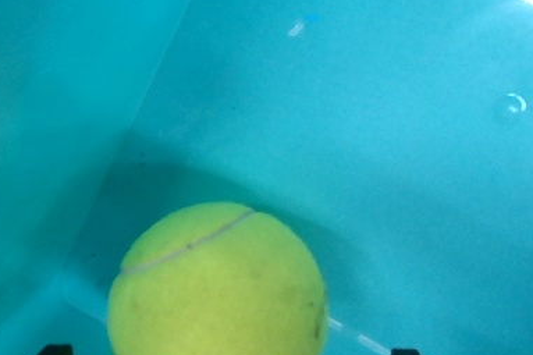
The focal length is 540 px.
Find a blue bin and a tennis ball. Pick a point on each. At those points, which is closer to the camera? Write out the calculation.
Blue bin: at (450, 38), depth ~ 16.8 cm
Tennis ball: at (217, 313), depth ~ 14.2 cm
Depths: 14.2 < 16.8
Closer to the camera: tennis ball
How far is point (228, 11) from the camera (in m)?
0.170
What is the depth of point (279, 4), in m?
0.168
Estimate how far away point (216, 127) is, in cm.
18.1
